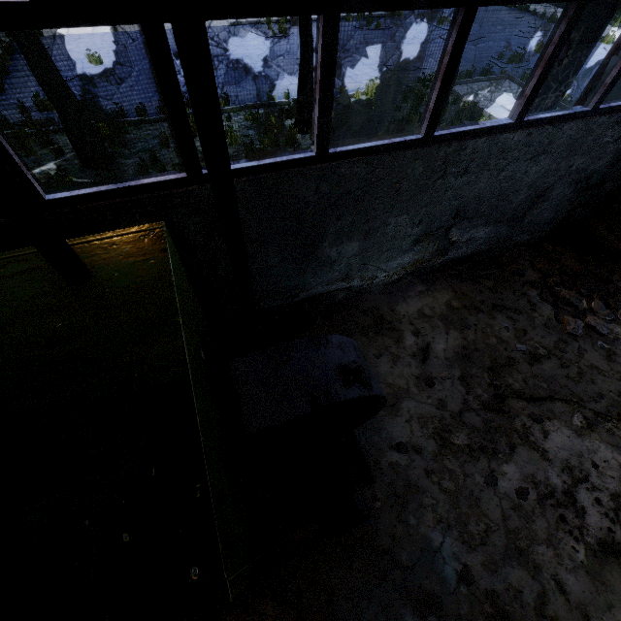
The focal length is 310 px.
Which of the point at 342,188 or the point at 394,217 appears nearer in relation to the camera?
the point at 342,188

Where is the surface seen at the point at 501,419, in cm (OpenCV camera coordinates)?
(271, 155, 442)

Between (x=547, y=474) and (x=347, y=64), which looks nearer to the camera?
(x=547, y=474)

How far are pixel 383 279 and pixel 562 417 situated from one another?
10.8ft

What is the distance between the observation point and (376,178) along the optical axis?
145 inches

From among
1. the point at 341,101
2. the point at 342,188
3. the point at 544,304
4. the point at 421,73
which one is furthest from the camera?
the point at 421,73

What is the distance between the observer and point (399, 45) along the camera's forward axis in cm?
1423

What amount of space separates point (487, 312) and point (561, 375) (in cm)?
141

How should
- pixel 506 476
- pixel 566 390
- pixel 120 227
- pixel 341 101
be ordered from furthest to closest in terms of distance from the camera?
1. pixel 341 101
2. pixel 566 390
3. pixel 506 476
4. pixel 120 227

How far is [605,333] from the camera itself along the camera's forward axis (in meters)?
5.26

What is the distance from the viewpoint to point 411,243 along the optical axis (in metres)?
4.95

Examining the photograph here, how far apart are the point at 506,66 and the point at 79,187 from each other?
683 inches

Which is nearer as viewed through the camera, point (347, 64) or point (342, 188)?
point (342, 188)

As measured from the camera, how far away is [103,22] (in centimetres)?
196

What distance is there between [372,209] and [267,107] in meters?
8.27

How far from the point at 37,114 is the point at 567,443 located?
14.7 meters

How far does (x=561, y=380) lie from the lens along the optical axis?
189 inches

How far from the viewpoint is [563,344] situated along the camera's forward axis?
5176 millimetres

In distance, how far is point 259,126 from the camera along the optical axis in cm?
917

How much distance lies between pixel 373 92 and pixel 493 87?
5.04 meters

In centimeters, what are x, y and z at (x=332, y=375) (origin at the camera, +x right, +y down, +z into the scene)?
(19, 55, 267)

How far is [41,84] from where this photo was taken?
6.34 meters

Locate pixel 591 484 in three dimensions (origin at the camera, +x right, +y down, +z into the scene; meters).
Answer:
(3.60, 2.23, 3.98)
